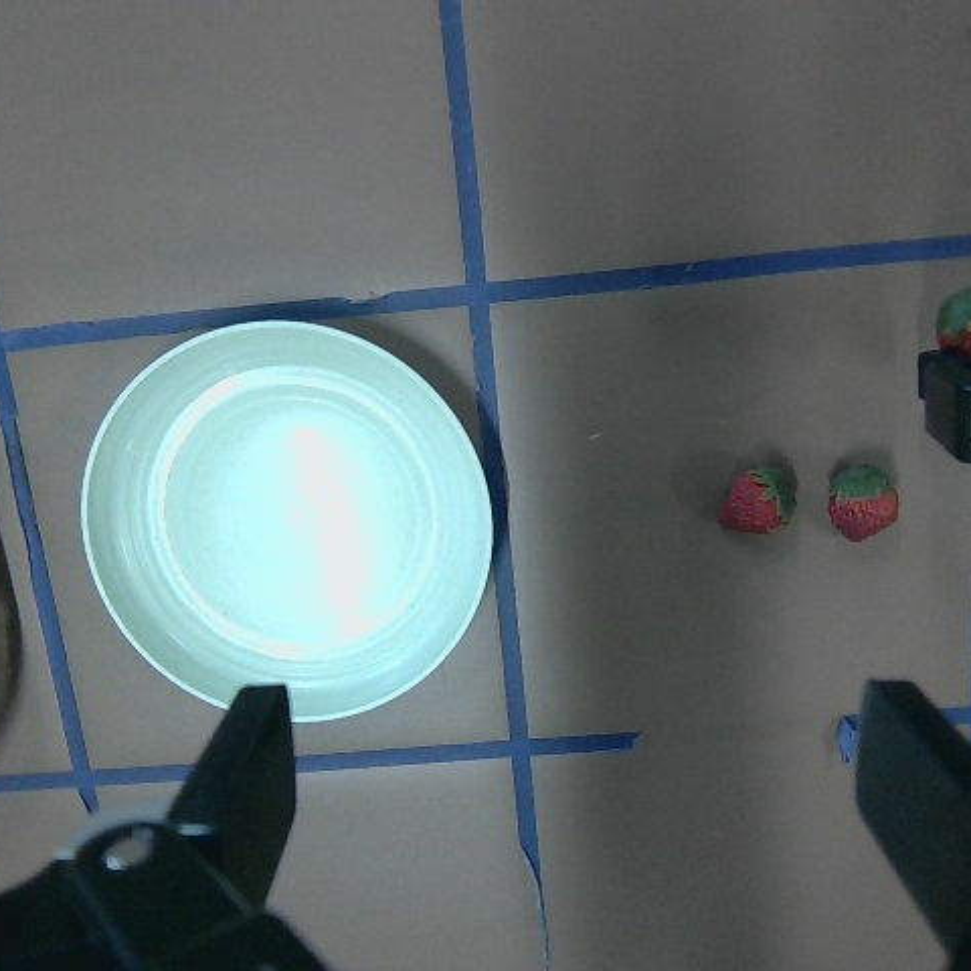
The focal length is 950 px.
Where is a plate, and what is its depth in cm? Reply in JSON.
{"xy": [290, 531], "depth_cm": 46.6}
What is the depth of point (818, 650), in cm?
48.0
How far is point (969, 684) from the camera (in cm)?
48.3
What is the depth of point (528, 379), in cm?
45.0
